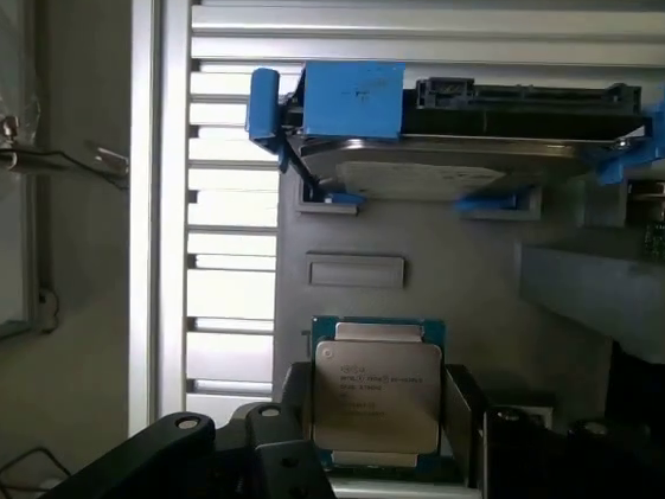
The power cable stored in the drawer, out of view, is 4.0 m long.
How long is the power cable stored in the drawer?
4.0 m
Guess how far the silver hard drive at (x=471, y=158) is from the lens. [m]
0.140 meters
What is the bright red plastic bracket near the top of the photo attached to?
The bracket is blue, not red, and it is attached to a hard drive.
How far would I have to move to get from the surface at (x=445, y=196) to the silver hard drive at (x=471, y=158) in a straight line? [m]
0.107 meters
What distance is the surface at (x=109, y=294) from the camera at? [m]
1.149 meters
what is distance of the cpu at (x=377, y=396) to the camera
[m]
0.140 meters
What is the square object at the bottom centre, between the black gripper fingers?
It is a computer processor, an Intel Xeon CPU.
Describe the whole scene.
Black gripper fingers at the bottom of the view surround a square computer processor with a metal lid. Beyond it, a hard drive in a plastic caddy stands upright on a grey fixture. Ribbed silver metal panels run along the left and top.
